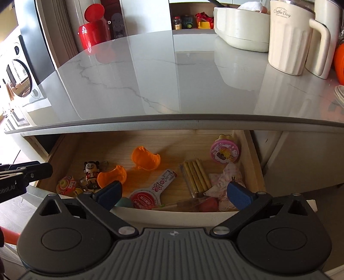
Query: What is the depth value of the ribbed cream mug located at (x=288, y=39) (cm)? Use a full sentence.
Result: In this image, the depth of the ribbed cream mug located at (x=288, y=39) is roughly 16.5 cm.
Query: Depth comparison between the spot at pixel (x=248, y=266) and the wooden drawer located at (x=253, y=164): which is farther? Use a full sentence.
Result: Looking at the spot at pixel (x=248, y=266) and the wooden drawer located at (x=253, y=164), the one further back is the wooden drawer located at (x=253, y=164).
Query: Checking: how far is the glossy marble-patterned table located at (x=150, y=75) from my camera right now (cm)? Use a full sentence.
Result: Relative to the camera, the glossy marble-patterned table located at (x=150, y=75) sits at a depth of 22.2 cm.
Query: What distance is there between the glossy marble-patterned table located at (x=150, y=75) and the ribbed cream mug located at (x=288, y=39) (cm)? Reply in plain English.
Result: Straight-line distance, the glossy marble-patterned table located at (x=150, y=75) to the ribbed cream mug located at (x=288, y=39): 23.6 cm.
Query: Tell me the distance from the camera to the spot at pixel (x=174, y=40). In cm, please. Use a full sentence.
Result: The distance between the lens and the spot at pixel (x=174, y=40) is 38.2 cm.
